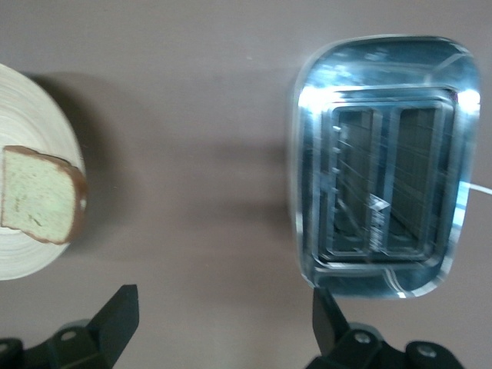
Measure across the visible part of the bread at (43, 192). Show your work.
Real size ≈ 14.1 cm
Opposite edges: (41, 241), (45, 155)
Size in the image = √((45 - 41)² + (241 - 155)²) = 86 px
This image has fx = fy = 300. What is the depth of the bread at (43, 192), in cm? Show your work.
Depth = focal length × real size / size in the image = 300 × 14.1 / 86 = 49.2 cm
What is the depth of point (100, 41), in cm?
43.0
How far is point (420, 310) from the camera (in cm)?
50.6
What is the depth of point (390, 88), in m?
0.247
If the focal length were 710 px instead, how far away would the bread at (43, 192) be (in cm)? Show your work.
Depth = focal length × real size / size in the image = 710 × 14.1 / 86 = 116.4 cm
